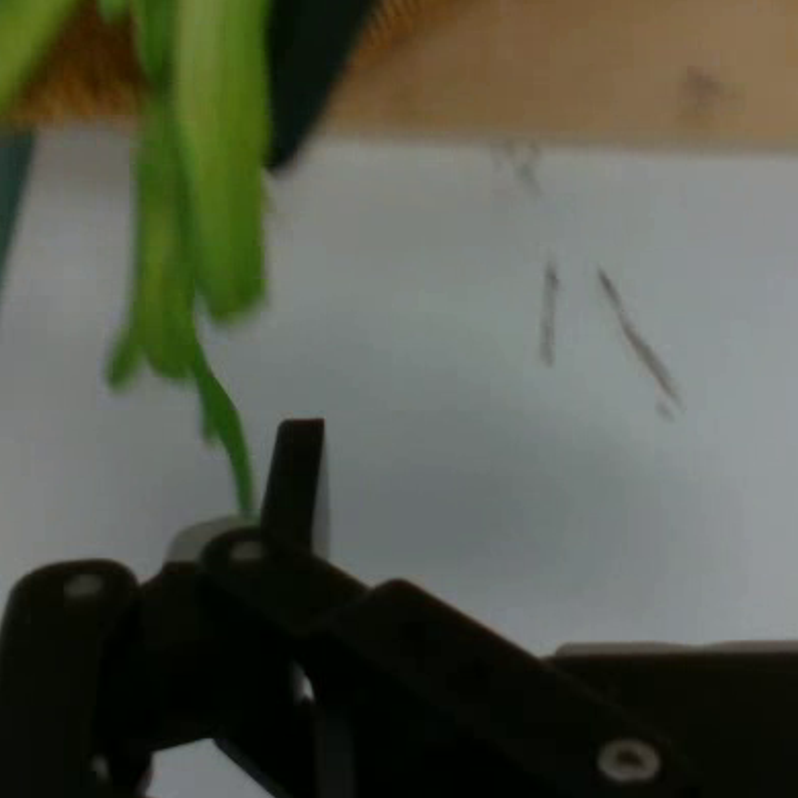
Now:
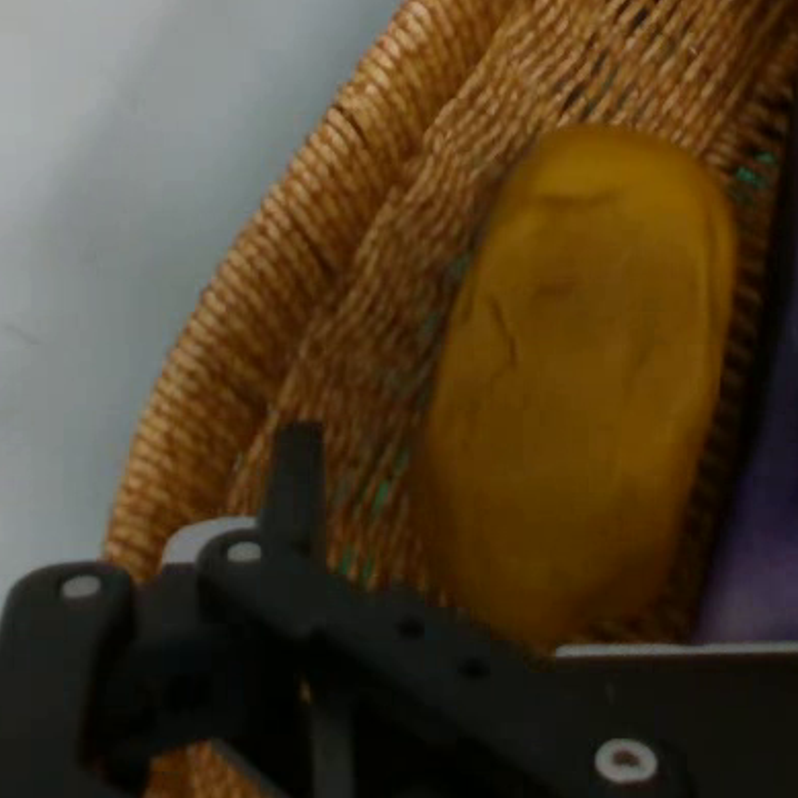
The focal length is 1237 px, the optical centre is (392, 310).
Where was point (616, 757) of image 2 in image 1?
on the gripper
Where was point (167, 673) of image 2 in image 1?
moved
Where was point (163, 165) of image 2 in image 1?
out of view
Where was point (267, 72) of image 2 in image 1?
out of view
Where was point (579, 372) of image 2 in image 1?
out of view
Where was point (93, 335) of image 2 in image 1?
out of view
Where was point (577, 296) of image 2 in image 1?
out of view
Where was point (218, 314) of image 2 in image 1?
out of view
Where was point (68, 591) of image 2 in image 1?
on the gripper
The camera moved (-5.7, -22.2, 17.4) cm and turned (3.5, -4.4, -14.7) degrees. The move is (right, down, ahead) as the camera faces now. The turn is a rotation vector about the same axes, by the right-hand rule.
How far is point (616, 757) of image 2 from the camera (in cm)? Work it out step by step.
Same point in image 1: it moves with the camera, so can't triangulate
Depth ~ 9.5 cm
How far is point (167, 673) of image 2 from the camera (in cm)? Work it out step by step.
Same point in image 1: it moved, so can't triangulate
Depth ~ 12.9 cm
